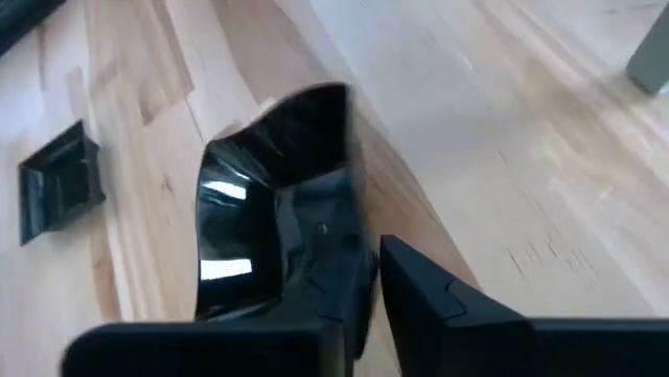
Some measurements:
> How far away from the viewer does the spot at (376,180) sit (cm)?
Roughly 15.5 centimetres
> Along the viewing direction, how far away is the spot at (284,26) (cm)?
Roughly 19.9 centimetres
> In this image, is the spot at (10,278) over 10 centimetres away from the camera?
Yes
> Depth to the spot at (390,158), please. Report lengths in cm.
Roughly 15.5 centimetres
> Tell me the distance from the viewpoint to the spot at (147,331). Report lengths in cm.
Roughly 3.4 centimetres
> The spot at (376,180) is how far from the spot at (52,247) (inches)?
Roughly 8.6 inches
